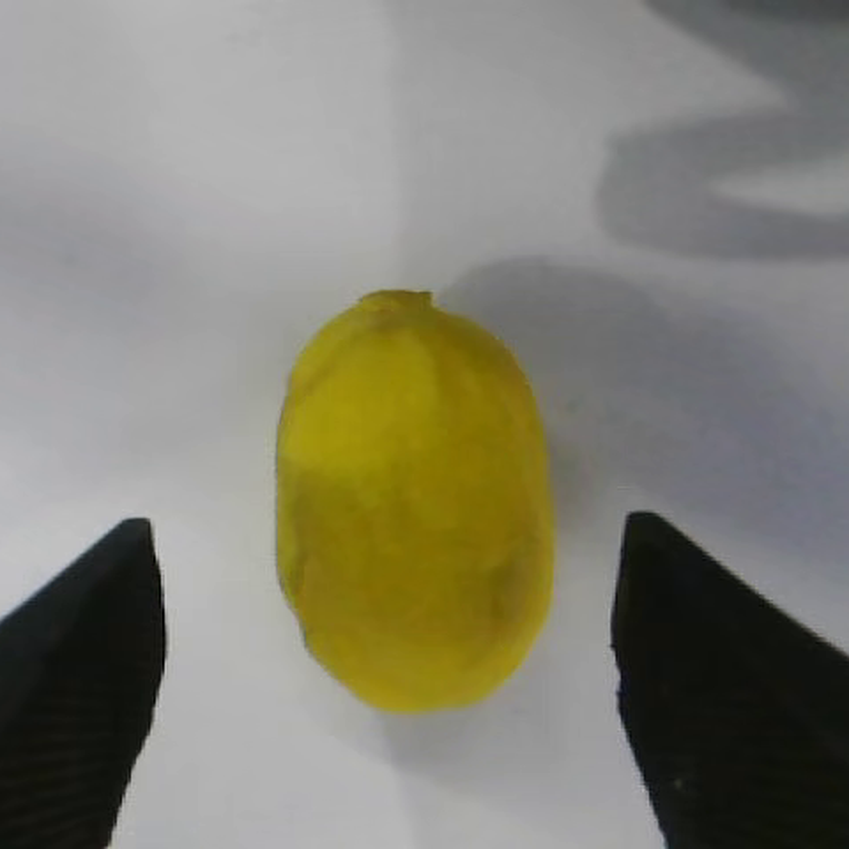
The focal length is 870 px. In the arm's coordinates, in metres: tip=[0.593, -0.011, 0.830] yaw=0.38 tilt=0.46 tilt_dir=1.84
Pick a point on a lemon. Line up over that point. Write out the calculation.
Lemon: at (416, 494)
Spot straight below the gripper: (384, 568)
Gap right in the picture: about 0.005 m
Gap up in the picture: about 0.010 m
Picture right, in the arm's axes = (cos(yaw), sin(yaw)) = (cos(0.38), sin(0.38)) = (0.929, 0.371)
Picture up, in the arm's axes = (-sin(yaw), cos(yaw)) = (-0.371, 0.929)
Move = gap right * picture right + gap up * picture up = 0.005 * (0.929, 0.371) + 0.010 * (-0.371, 0.929) = (0.001, 0.011) m
Target = tip + move = (0.593, -0.011) + (0.001, 0.011) = (0.594, 0.000) m
Distance to move = sqrt(0.001^2 + 0.011^2) = 0.011 m
Already lined up (within 0.02 m)? 0.011 < 0.02, so yes
